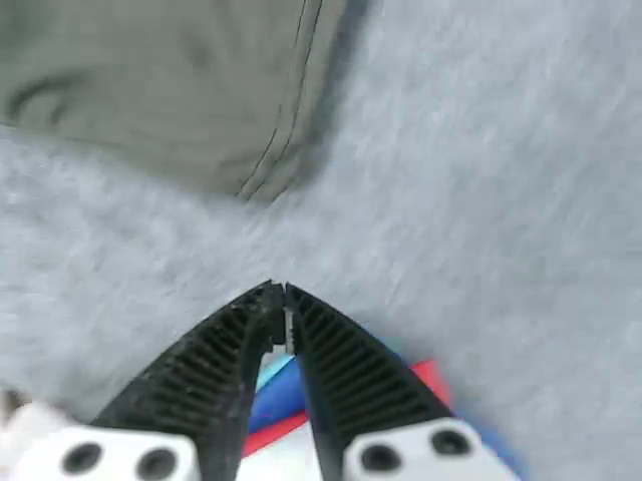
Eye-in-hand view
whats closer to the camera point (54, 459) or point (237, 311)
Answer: That's point (54, 459).
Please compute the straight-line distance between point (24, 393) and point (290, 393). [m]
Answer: The distance is about 0.149 m.
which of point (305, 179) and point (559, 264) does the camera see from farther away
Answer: Point (559, 264) is farther.
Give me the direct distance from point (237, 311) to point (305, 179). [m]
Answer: That's roughly 0.124 m.
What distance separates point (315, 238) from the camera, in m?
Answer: 0.242 m, roughly.
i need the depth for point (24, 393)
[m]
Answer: Somewhere near 0.255 m.
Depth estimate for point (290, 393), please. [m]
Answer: The camera is 0.250 m from point (290, 393).
